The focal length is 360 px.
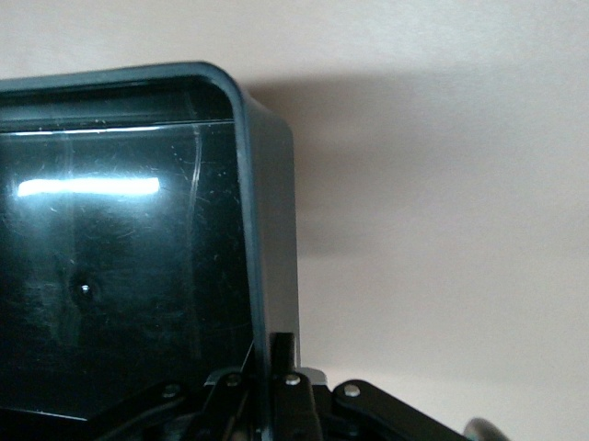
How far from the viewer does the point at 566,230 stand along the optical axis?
0.250 m

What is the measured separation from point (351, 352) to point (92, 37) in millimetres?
332

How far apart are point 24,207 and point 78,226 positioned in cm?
3.9

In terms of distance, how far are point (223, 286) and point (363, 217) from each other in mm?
120

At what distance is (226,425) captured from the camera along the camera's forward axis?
3.46 inches

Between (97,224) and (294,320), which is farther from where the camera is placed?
(97,224)

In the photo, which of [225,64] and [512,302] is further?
[512,302]

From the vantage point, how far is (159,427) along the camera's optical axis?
0.100 m

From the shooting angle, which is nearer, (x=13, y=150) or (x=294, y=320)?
(x=294, y=320)

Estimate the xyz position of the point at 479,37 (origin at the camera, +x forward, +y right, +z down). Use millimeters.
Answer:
(213, 111, -112)

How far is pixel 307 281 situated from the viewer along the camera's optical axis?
30.8 cm

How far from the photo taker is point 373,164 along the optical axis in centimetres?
25.7

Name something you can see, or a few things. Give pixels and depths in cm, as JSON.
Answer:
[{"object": "wall", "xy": [377, 231], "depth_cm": 27.7}]

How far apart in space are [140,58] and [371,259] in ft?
0.757

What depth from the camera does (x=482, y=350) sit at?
0.303 metres

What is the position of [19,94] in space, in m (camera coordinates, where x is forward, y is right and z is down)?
(0.128, -0.101, -0.047)

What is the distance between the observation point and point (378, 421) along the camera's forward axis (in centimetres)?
9.5

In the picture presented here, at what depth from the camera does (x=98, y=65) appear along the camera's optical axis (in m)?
0.263
